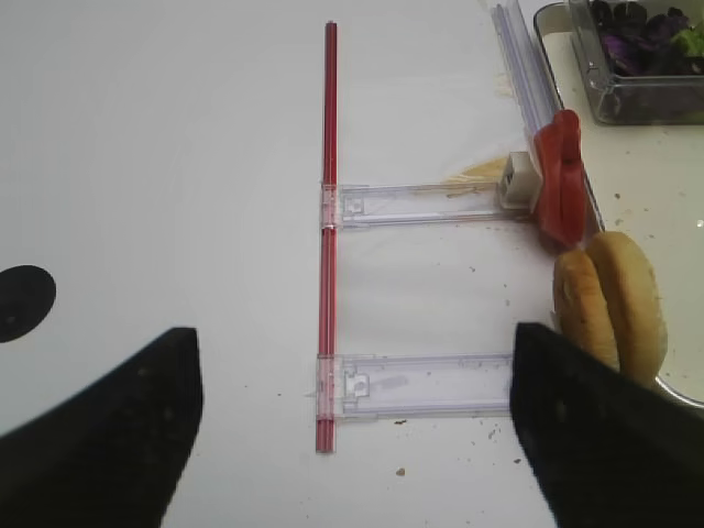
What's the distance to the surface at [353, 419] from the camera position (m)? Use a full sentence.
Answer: The surface at [353, 419] appears at a camera distance of 0.321m.
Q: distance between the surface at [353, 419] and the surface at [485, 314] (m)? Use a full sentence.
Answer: Going straight from the surface at [353, 419] to the surface at [485, 314] covers 0.109m.
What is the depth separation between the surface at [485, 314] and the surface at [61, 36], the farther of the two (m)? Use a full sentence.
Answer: The depth of the surface at [61, 36] exceeds that of the surface at [485, 314] by 0.186m.
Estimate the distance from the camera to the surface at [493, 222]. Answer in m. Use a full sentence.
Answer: From the look of it, the surface at [493, 222] is 0.391m from the camera.
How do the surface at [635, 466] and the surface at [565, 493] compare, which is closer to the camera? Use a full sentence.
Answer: Looking at the surface at [635, 466] and the surface at [565, 493], what sits nearer the lens is the surface at [635, 466].
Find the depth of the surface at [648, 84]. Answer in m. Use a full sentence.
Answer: In this image, the depth of the surface at [648, 84] is roughly 0.399m.
